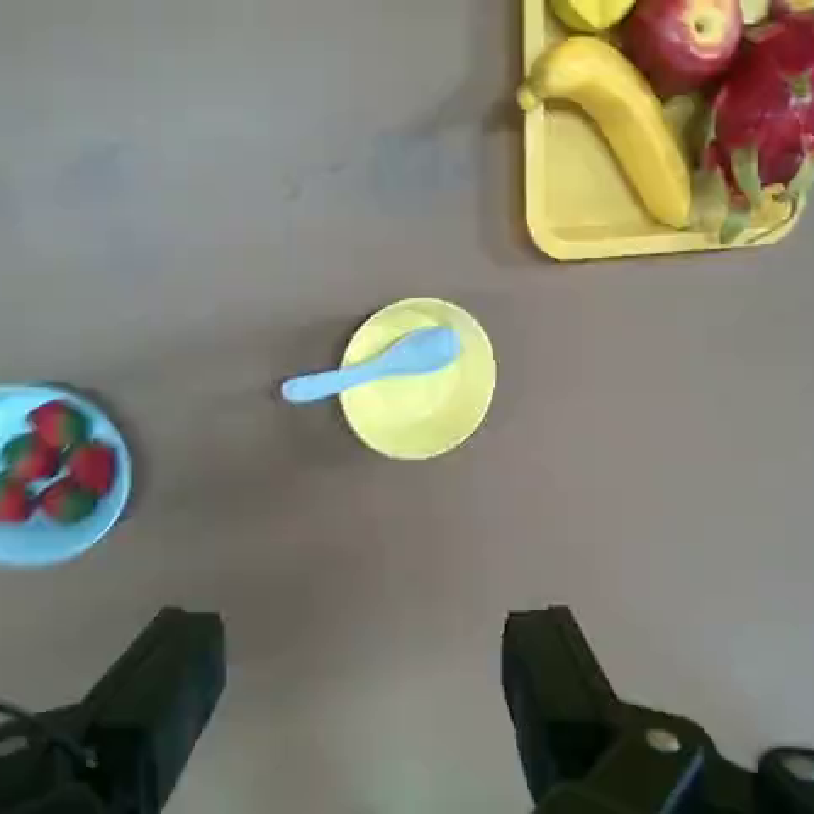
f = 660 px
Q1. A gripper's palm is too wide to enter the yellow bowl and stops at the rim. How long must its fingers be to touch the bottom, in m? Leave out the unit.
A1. 0.042

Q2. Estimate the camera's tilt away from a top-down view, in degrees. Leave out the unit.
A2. 22

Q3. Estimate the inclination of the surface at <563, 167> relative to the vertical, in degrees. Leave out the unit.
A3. 89

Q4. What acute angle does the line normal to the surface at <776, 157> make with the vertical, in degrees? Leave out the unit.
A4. 29

